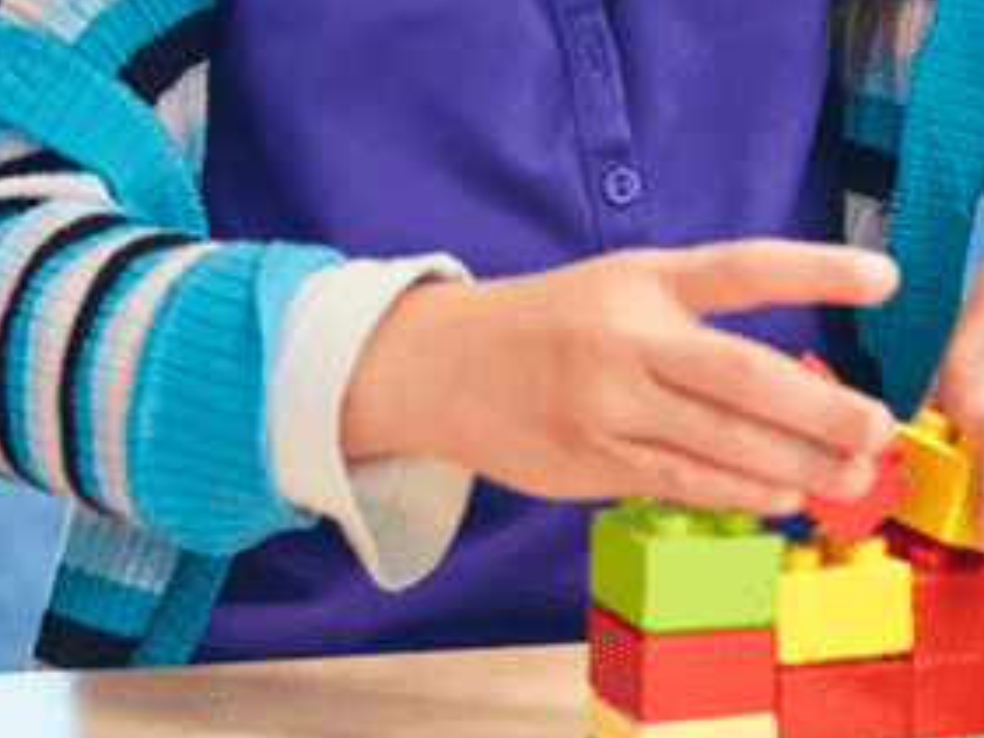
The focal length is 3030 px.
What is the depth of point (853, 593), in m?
0.65
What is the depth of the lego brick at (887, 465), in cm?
65.2
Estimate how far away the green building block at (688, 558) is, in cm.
63.4
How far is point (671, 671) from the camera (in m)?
0.63
